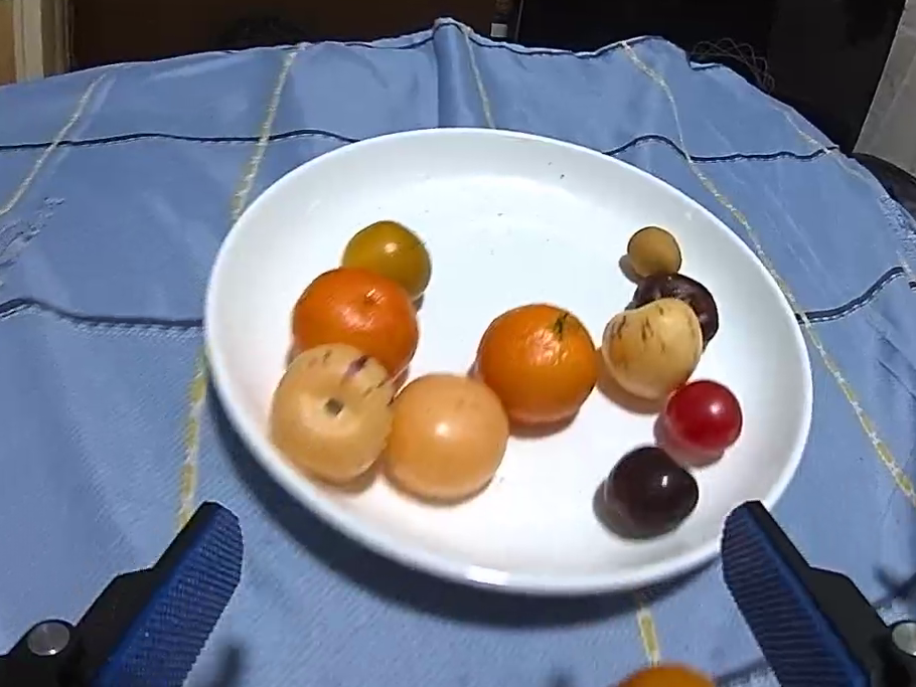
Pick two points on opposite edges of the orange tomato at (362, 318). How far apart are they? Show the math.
True span ≈ 4.5 cm
Edge pixels: (298, 300), (418, 334)
Apparent span = sqrt((418 - 298)^2 + (334 - 300)^2) = 125 px
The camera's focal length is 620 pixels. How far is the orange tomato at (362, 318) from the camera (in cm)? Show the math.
Distance from the camera = focal length * true span / apparent span = 620 * 4.5 / 125 = 22.3 cm
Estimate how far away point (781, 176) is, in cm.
43.1
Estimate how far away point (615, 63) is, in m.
0.495
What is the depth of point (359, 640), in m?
0.179
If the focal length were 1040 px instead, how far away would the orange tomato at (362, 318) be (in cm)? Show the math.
Distance from the camera = focal length * true span / apparent span = 1040 * 4.5 / 125 = 37.4 cm
